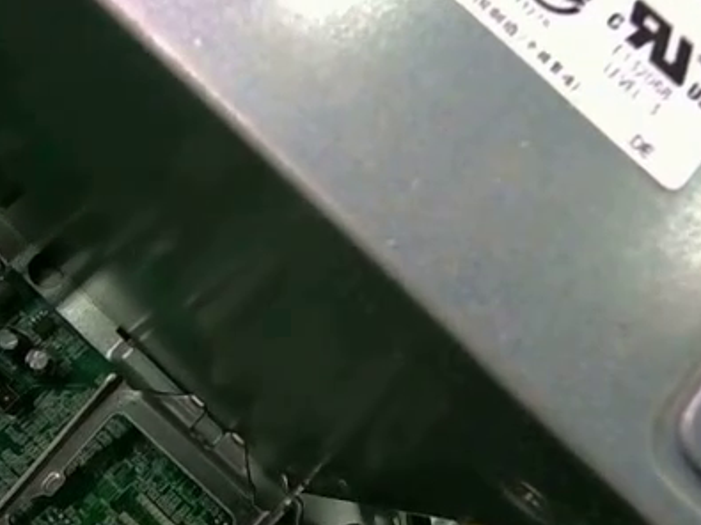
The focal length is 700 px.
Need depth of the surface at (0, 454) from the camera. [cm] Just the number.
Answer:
15.8
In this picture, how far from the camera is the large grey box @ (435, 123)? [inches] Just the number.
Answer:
1.9
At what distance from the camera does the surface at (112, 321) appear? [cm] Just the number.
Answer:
17.9
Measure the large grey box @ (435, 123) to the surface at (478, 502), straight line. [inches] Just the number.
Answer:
1.5
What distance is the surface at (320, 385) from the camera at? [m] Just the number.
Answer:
0.079
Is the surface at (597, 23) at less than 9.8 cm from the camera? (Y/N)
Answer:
Y
